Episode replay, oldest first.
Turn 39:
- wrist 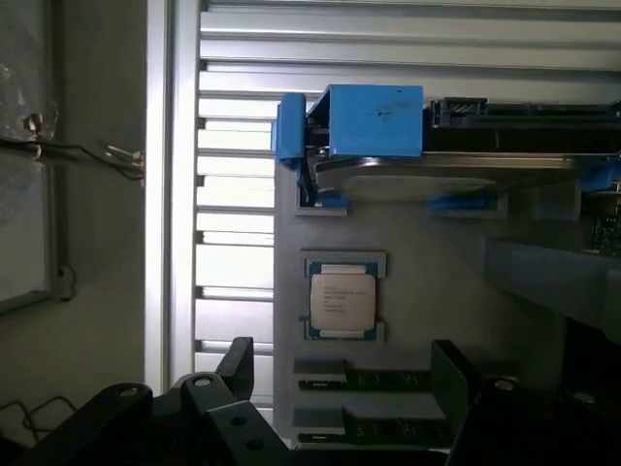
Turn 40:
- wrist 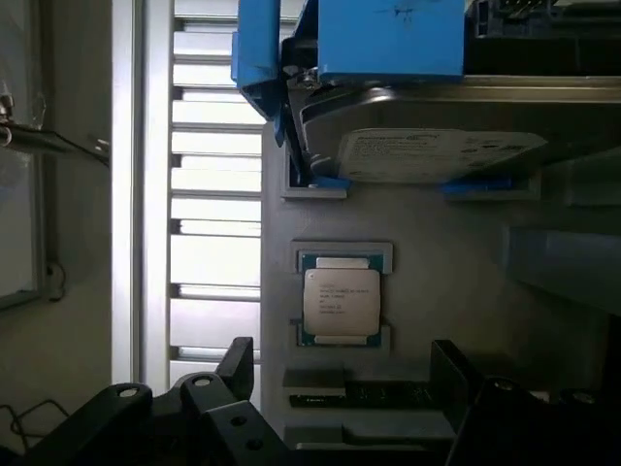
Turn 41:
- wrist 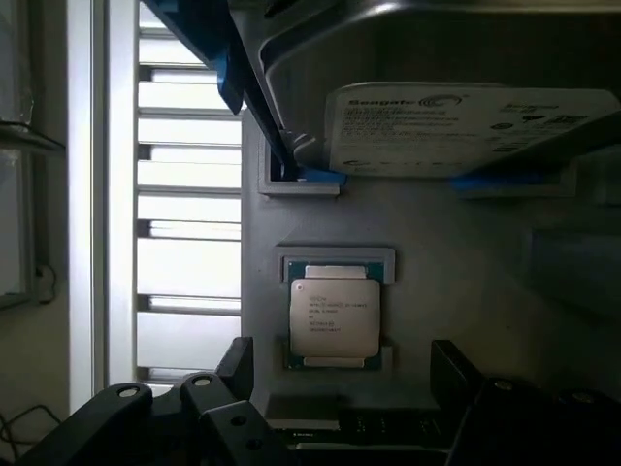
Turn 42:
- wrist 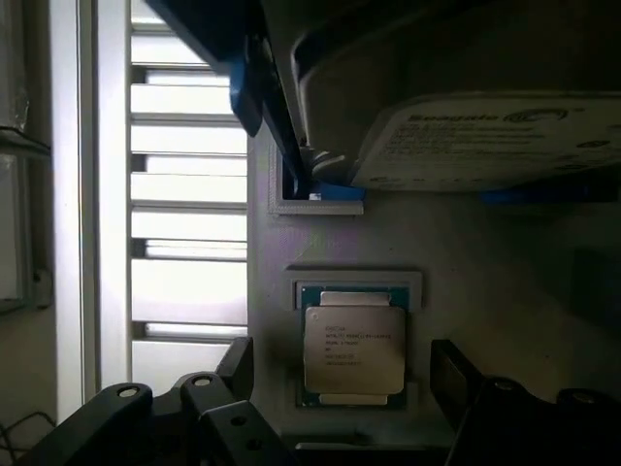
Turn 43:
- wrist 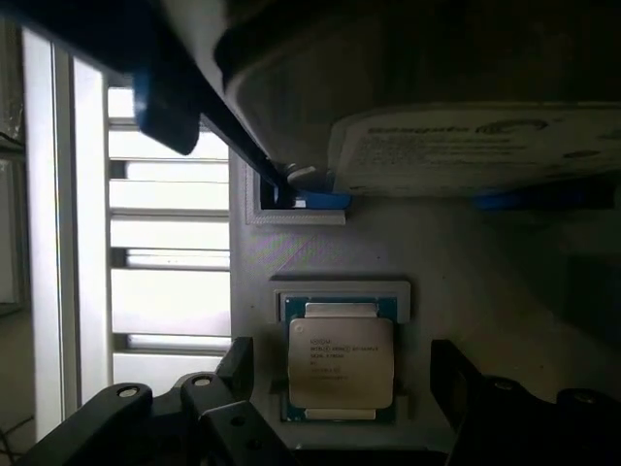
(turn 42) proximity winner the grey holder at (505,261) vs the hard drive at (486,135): The hard drive
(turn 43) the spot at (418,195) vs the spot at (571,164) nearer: The spot at (571,164)
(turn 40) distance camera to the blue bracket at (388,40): 2.6 inches
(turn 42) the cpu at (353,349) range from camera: 6.3 inches
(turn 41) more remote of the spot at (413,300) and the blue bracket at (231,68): The spot at (413,300)
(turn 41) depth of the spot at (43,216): 40.6 inches
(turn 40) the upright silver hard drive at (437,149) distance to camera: 4.9 inches
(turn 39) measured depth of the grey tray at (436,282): 10.3 inches
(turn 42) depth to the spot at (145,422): 3.5 inches
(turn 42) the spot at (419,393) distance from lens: 6.8 inches
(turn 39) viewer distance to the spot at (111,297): 43.9 inches
